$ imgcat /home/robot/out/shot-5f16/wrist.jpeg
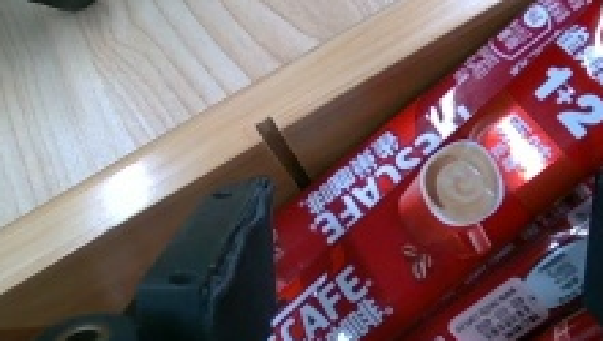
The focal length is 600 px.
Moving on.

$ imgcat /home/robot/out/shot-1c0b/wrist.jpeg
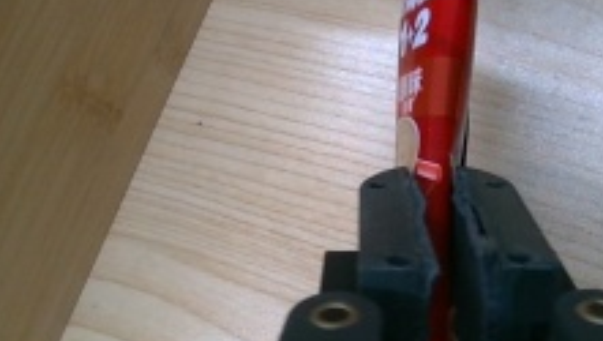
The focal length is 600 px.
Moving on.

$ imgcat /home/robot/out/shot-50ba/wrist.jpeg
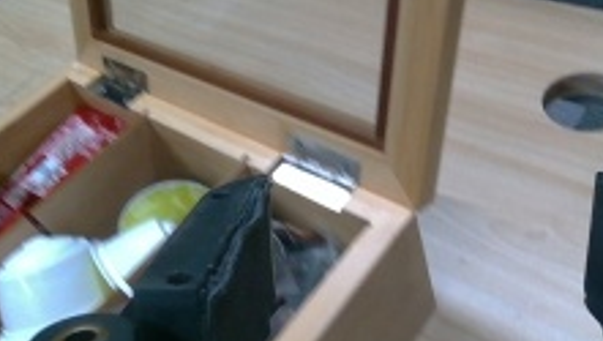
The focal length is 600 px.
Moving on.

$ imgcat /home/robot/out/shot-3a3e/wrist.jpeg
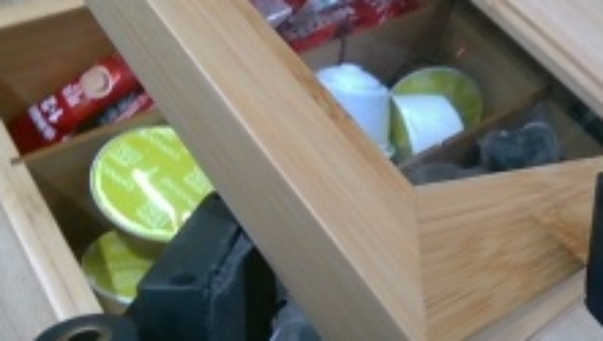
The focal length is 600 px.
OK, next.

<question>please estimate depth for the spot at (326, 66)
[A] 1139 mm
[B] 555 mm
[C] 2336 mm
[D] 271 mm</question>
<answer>D</answer>
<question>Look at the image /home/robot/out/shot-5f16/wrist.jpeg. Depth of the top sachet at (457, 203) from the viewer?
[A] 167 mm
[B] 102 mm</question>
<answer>B</answer>
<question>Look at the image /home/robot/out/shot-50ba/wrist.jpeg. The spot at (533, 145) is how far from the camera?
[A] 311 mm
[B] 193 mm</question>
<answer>A</answer>
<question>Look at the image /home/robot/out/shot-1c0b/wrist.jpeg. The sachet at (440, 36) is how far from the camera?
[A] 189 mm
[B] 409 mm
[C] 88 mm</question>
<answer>C</answer>
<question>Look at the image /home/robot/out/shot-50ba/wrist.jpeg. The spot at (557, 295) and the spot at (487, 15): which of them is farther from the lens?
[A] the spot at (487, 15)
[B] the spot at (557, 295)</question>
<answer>A</answer>
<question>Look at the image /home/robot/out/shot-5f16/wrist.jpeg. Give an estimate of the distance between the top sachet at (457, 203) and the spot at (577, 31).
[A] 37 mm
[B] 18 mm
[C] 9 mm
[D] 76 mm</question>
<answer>A</answer>
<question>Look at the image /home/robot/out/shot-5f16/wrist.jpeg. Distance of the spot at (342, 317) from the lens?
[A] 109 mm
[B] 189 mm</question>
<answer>A</answer>
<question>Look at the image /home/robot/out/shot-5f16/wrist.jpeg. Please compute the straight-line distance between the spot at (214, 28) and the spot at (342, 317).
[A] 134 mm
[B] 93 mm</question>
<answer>A</answer>
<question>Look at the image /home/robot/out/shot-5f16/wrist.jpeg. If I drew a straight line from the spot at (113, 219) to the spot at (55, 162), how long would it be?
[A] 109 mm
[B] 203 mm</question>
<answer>A</answer>
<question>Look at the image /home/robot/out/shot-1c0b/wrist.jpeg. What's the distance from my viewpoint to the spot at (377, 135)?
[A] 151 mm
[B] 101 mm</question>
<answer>A</answer>
